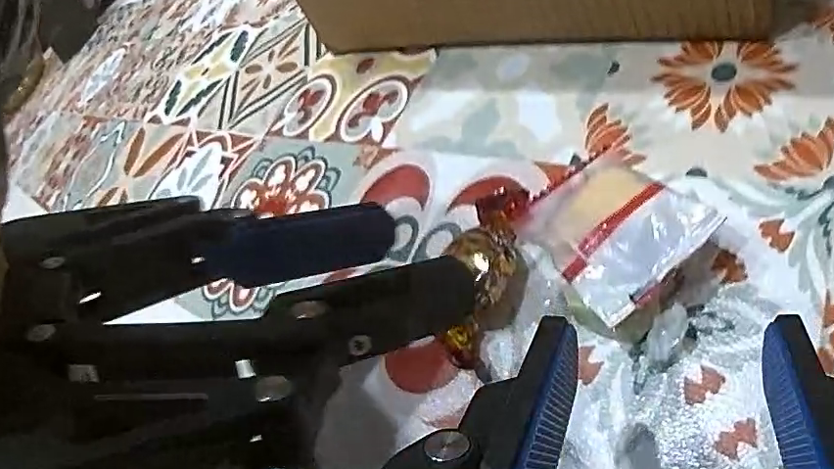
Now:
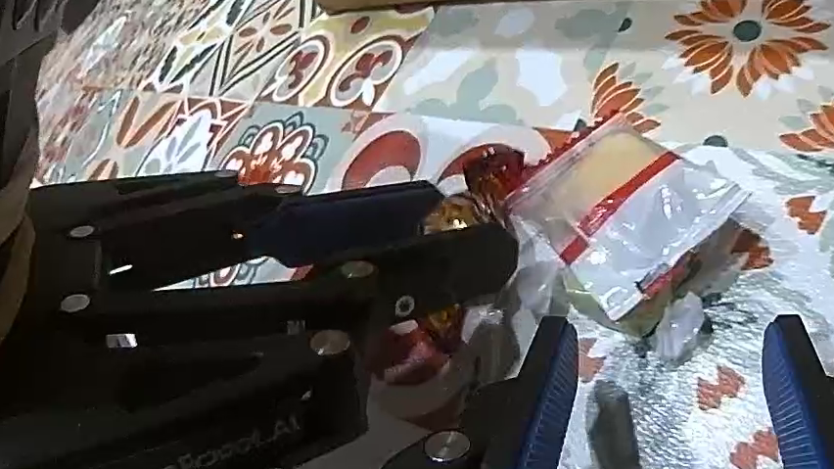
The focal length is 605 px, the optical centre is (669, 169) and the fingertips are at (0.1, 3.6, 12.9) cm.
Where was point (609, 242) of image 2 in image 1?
[605, 261]
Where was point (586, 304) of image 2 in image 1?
[586, 315]
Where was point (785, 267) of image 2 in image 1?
[759, 281]
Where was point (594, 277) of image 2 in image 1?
[592, 291]
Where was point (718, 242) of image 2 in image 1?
[699, 260]
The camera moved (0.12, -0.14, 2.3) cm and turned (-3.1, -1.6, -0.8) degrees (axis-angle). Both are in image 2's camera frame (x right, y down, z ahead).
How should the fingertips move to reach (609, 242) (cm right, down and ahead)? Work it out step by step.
Same point in image 1: (605, 261)
Lens distortion: small
Without the rotation = (605, 261) rotated by (3.1, 1.6, 0.8) degrees = (621, 227)
Shift in y = 227 − 242 = -15 px
Pixels from centre = 227 − 169 = 58 px
Depth = (focal length × move down − pixels from centre × move ahead) ÷ shift = (605 × (-0.14) − 58 × 2.3) ÷ (-15) = (-84.7 − 133.4) ÷ (-15) = -218.1 ÷ (-15) = 14.5 cm
Right of the camera = (x − centre x) × depth ÷ focal length = (609 − 669) × 14.5 ÷ 605 = -1.4 cm
Down from the camera = (y − centre y) × depth ÷ focal length = (242 − 169) × 14.5 ÷ 605 = 1.7 cm
From the fingertips = (right, down, depth) − fingertips = (-1.4, 1.7, 14.5) − (0.1, 3.6, 12.9) = (-1.5, -1.9, 1.6) cm
Would the fingertips close on that exact spot? no
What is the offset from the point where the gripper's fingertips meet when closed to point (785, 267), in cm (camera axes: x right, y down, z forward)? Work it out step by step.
Same point in image 1: (759, 281)
Lens distortion: small
Without the rotation = (759, 281) rotated by (3.1, 1.6, 0.8) degrees = (774, 249)
Shift in y = 249 − 267 = -18 px
Pixels from centre = 249 − 169 = 80 px
Depth = (focal length × move down − pixels from centre × move ahead) ÷ shift = (605 × (-0.14) − 80 × 2.3) ÷ (-18) = (-84.7 − 184) ÷ (-18) = -268.7 ÷ (-18) = 14.9 cm
Right of the camera = (x − centre x) × depth ÷ focal length = (785 − 669) × 14.9 ÷ 605 = 2.9 cm
Down from the camera = (y − centre y) × depth ÷ focal length = (267 − 169) × 14.9 ÷ 605 = 2.4 cm
From the fingertips = (right, down, depth) − fingertips = (2.9, 2.4, 14.9) − (0.1, 3.6, 12.9) = (2.8, -1.2, 2.0) cm
Would the fingertips close on that exact spot? no
